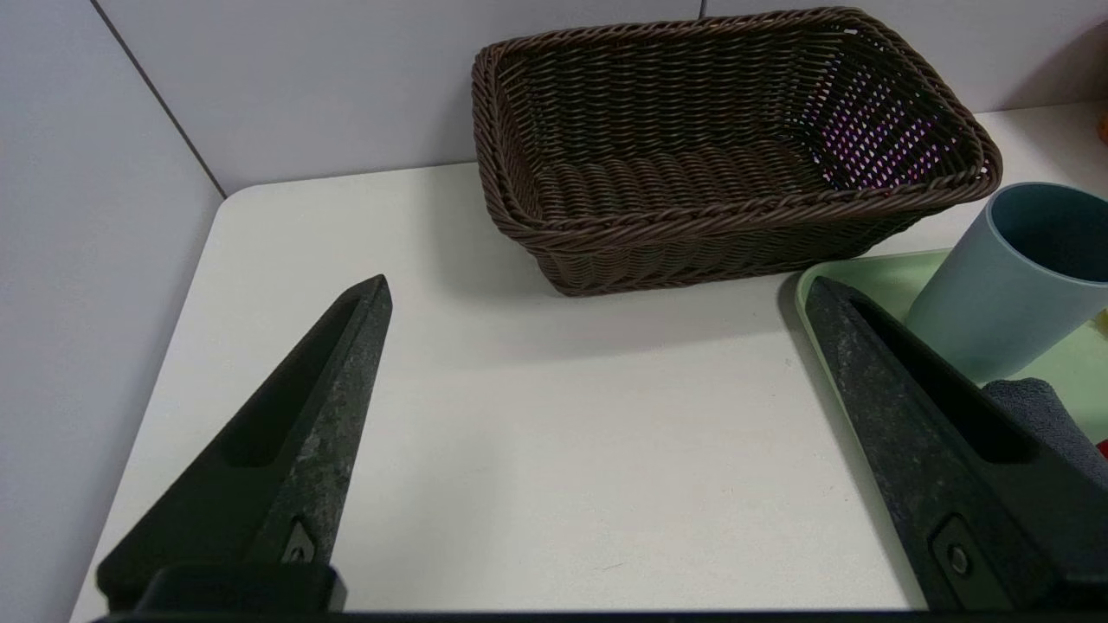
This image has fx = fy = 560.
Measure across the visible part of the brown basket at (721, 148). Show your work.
Real span ≈ 29.7 cm
Opposite edges: (479, 171), (977, 124)
Span in the image = √((977 − 479)² + (171 − 124)²) = 500 px
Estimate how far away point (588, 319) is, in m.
0.378
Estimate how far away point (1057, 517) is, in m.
0.066
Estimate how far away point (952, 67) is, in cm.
45.9
